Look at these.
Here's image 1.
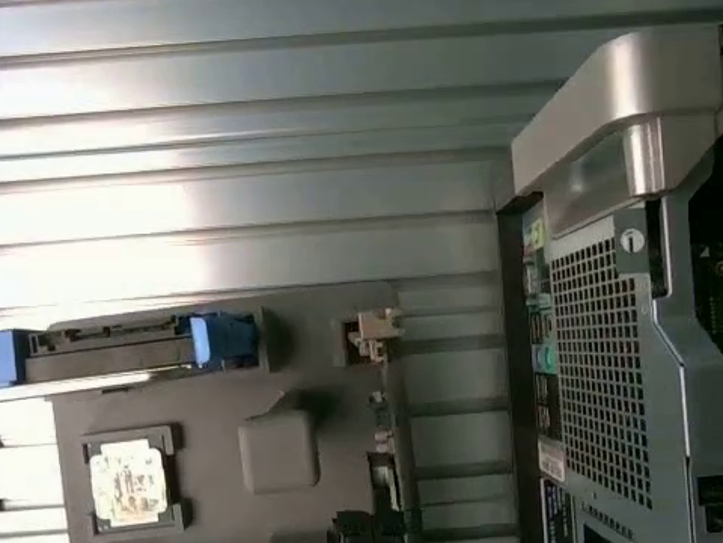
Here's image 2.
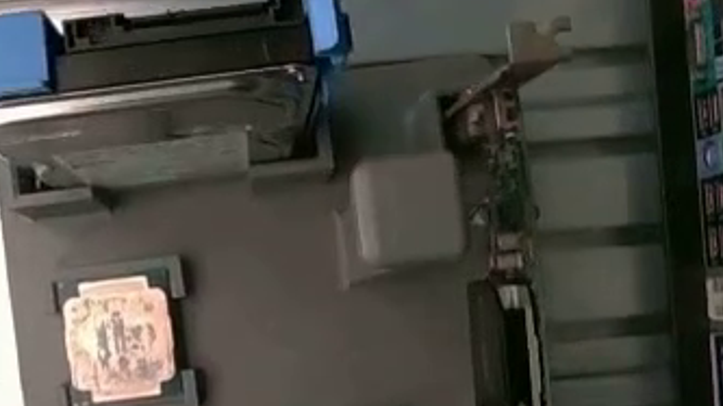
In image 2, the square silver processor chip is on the left.
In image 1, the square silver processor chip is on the left.
